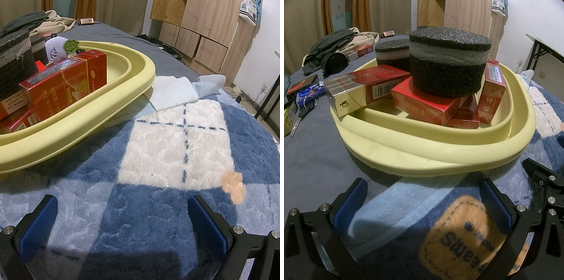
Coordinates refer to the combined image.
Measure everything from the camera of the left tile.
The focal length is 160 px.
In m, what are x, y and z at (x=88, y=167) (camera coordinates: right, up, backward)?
(-0.046, -0.025, -0.136)

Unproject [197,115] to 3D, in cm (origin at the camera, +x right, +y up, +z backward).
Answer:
(7.8, 3.3, -20.3)

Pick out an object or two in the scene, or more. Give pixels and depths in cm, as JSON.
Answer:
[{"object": "white cloth", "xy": [172, 92], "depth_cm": 22.1}]

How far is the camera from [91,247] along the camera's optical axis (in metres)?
0.094

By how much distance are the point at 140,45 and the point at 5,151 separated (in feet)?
1.395

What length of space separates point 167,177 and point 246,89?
6.532ft

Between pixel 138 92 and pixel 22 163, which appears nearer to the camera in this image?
pixel 22 163

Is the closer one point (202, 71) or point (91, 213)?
point (91, 213)

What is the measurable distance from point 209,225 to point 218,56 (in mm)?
1762

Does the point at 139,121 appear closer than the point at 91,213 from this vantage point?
No

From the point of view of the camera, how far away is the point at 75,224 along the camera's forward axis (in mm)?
103

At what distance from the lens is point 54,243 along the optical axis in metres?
0.089

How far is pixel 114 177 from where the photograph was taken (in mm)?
134

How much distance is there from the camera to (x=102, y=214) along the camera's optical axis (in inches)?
4.41

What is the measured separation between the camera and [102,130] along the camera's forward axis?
0.164m

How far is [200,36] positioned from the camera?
140.7cm

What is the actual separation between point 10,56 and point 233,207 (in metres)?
0.263

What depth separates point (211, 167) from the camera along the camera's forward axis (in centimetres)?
15.6
